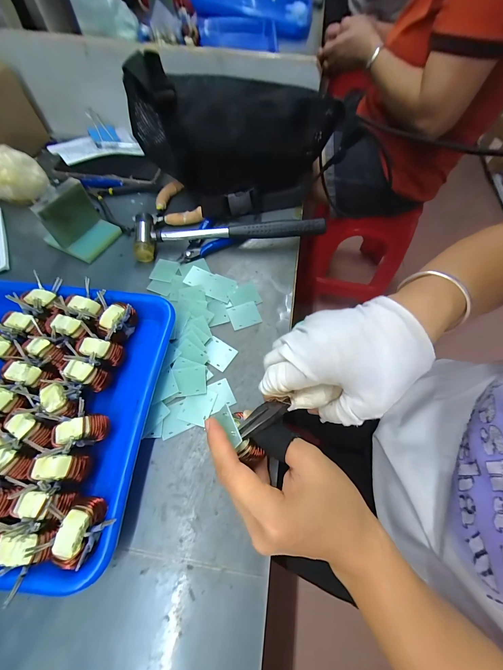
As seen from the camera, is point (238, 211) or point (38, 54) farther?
point (38, 54)

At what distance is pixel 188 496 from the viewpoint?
0.231 m

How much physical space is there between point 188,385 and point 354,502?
0.565ft

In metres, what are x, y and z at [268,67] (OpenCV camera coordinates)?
(0.026, -0.406, 0.411)

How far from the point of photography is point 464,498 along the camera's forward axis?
223 millimetres

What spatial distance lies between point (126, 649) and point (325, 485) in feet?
0.605

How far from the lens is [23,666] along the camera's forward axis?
0.600 ft

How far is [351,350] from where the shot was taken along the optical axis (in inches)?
7.24

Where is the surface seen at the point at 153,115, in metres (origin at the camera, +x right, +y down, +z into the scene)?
(-0.117, -0.263, 0.323)

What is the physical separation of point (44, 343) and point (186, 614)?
0.832 ft

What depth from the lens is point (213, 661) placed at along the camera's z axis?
0.608ft

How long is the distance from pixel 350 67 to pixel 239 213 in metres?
0.822

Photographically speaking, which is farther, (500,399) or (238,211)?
(238,211)

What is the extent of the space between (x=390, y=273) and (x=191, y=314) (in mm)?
1036

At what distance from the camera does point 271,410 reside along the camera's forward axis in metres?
0.207

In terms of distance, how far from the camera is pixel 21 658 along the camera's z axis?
0.606ft

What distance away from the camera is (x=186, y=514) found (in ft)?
0.740

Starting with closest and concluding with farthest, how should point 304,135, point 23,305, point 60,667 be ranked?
point 60,667, point 23,305, point 304,135

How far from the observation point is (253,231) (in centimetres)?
35.2

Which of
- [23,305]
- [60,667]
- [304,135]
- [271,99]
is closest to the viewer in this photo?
[60,667]

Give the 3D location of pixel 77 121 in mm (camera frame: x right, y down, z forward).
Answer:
(-318, -391, 495)

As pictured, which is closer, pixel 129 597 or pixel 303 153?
pixel 129 597

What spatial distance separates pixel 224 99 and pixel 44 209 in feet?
0.988
